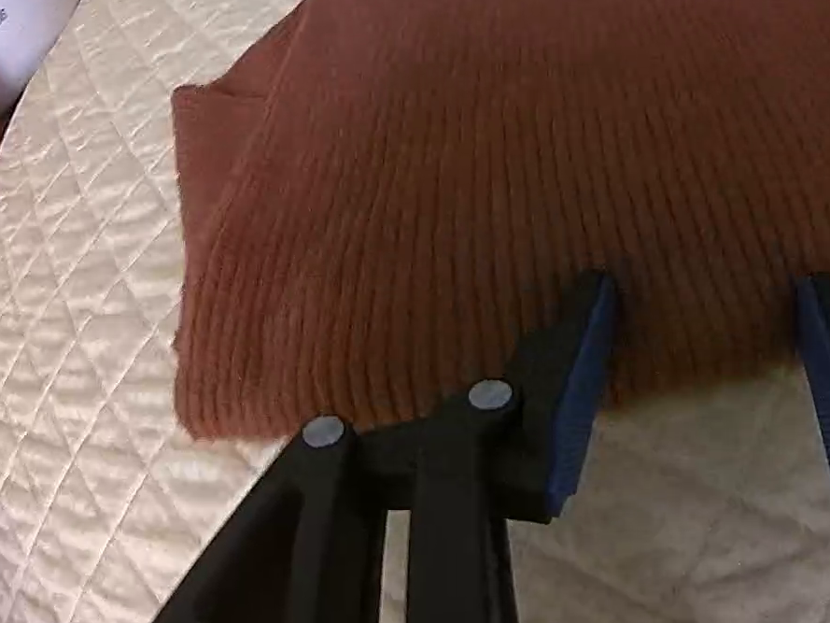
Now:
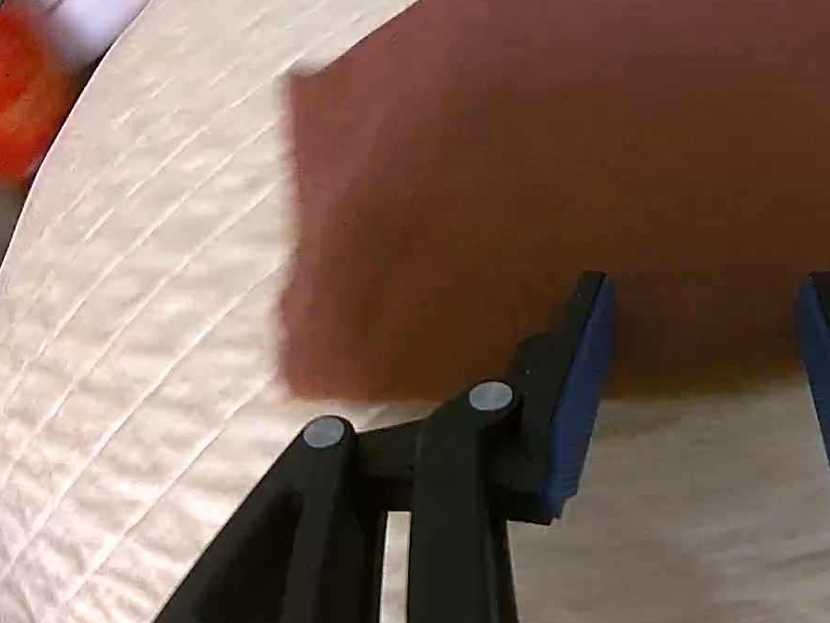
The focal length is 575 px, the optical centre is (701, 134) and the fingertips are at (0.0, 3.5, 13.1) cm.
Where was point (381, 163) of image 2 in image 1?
[280, 177]
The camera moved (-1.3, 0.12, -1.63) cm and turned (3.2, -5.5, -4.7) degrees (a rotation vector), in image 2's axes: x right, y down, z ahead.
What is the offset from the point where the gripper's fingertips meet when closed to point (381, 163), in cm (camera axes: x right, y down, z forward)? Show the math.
Match in image 1: (280, 177)
Lens distortion: too large to triangulate
Estimated depth ≈ 14.7 cm
Right of the camera ≈ -9.2 cm
Down from the camera ≈ 0.8 cm
From the fingertips = (right, down, depth) - fingertips = (-9.2, 0.8, 14.7) - (0.0, 3.5, 13.1) = (-9.2, -2.7, 1.6) cm
Is that point where the fingertips would close? no
